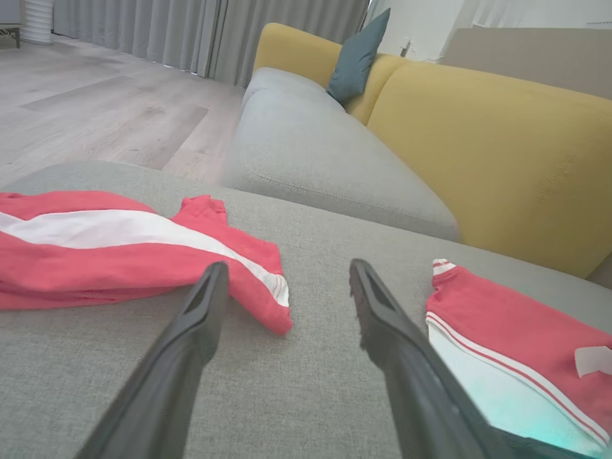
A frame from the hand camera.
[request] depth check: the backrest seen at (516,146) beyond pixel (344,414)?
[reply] yes
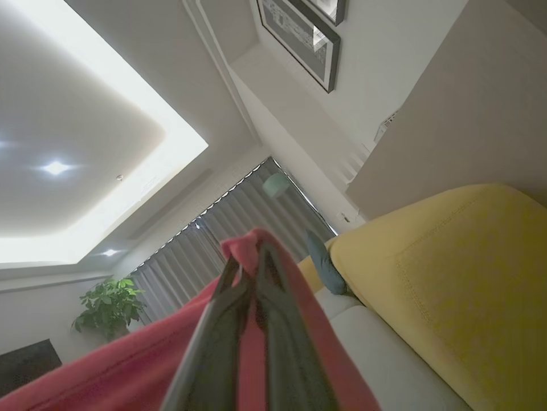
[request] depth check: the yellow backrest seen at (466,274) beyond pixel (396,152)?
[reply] no
